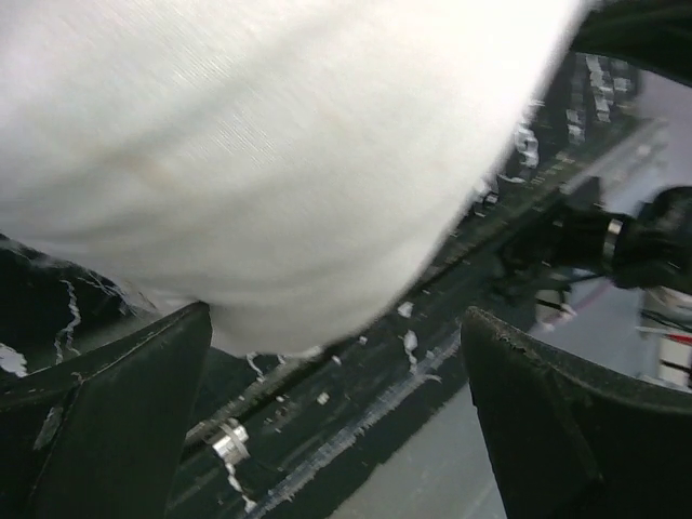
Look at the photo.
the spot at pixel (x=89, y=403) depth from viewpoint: 7.9 cm.
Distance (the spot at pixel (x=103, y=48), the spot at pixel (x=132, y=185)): 2.5 cm.
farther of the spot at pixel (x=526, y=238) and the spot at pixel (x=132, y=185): The spot at pixel (x=526, y=238).
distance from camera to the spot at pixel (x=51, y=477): 6.9 cm.
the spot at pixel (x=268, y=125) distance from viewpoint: 8.7 cm.
